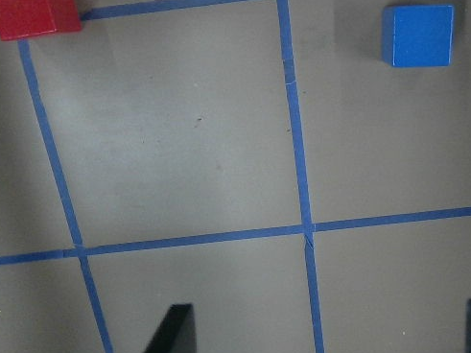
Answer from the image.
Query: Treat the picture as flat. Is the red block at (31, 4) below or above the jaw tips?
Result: Above
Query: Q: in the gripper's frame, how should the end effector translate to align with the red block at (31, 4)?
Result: Left: 228 mm, up: 159 mm
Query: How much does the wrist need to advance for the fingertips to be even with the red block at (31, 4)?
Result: 216 mm
